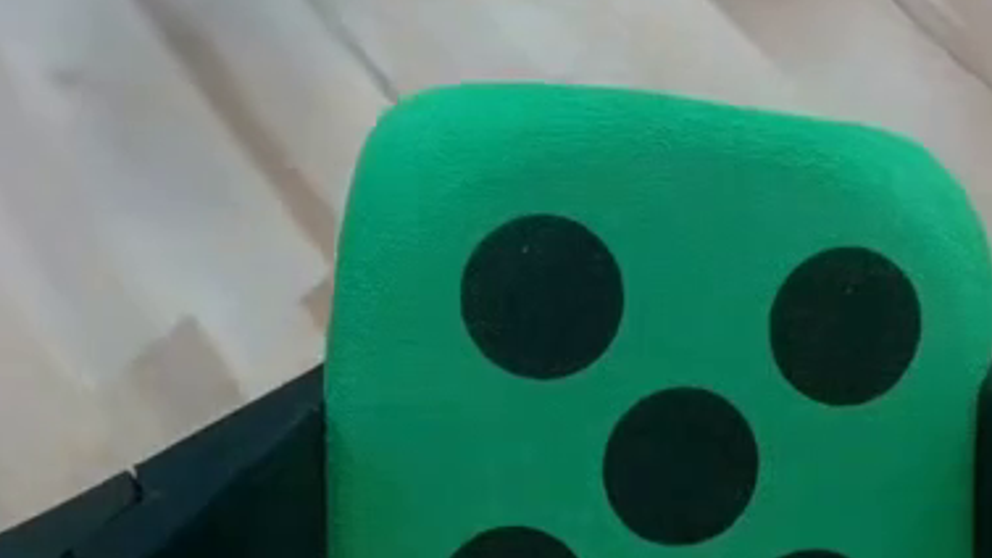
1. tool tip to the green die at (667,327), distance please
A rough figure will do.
Roughly 1 inch.
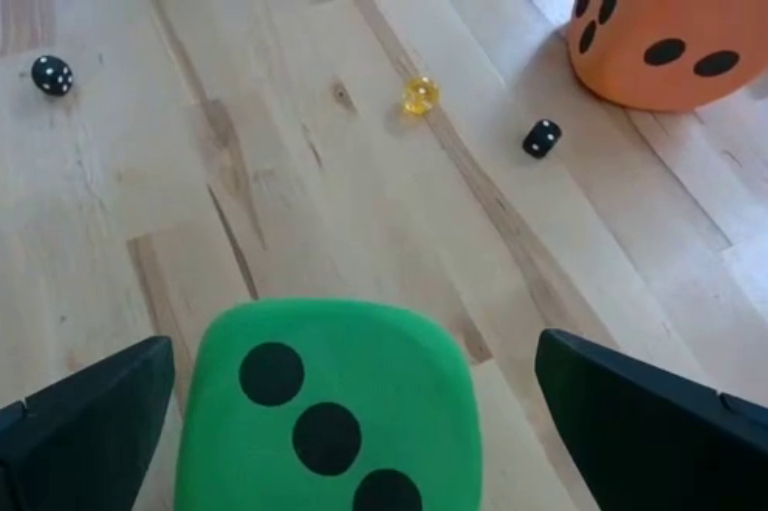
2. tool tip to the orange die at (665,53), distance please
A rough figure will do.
Roughly 10 inches.
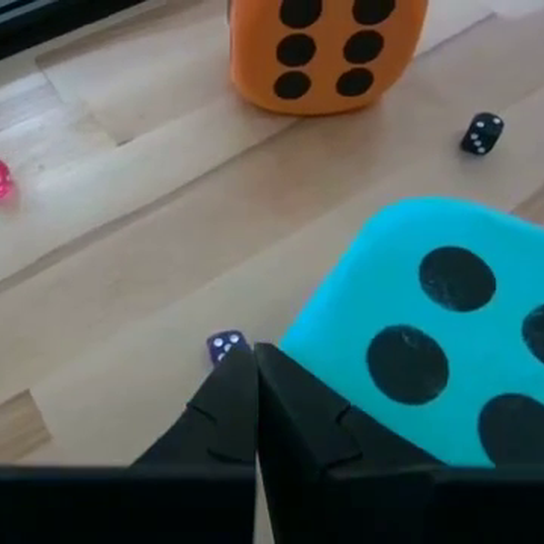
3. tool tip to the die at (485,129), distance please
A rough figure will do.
Roughly 7 inches.
